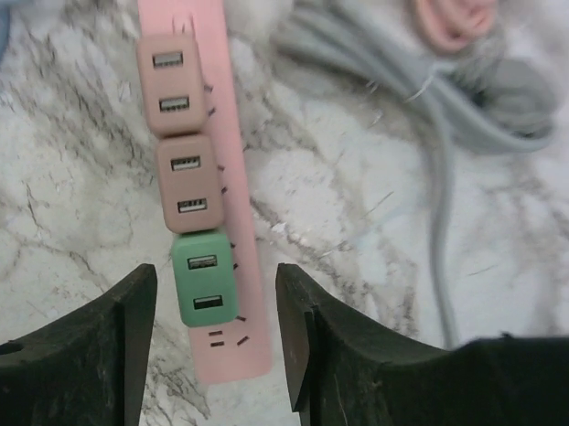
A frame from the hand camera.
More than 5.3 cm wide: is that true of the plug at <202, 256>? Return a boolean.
False

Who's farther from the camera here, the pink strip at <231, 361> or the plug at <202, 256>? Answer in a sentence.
When the pink strip at <231, 361> and the plug at <202, 256> are compared by camera distance, the farther is the pink strip.

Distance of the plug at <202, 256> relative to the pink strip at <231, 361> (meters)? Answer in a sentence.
Measured in 3D, the distance from the pink strip at <231, 361> to the plug at <202, 256> is 0.084 m.

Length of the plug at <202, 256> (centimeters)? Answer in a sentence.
In real life, the plug at <202, 256> is about 4.1 cm long.

